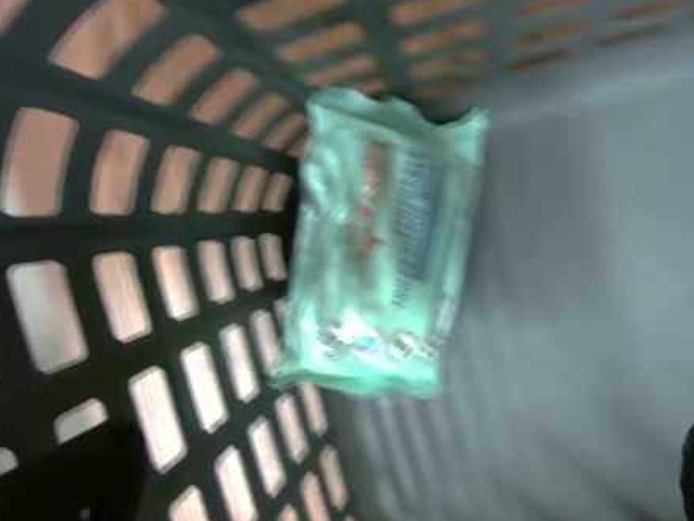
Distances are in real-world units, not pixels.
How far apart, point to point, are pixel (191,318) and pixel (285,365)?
2.0 in
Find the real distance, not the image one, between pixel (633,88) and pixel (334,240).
5.9 in
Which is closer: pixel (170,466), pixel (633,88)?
Pixel (170,466)
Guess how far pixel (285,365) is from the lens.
7.9 in
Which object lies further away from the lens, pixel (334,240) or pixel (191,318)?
Pixel (334,240)
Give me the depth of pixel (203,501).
5.8 in
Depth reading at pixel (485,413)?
9.6 in
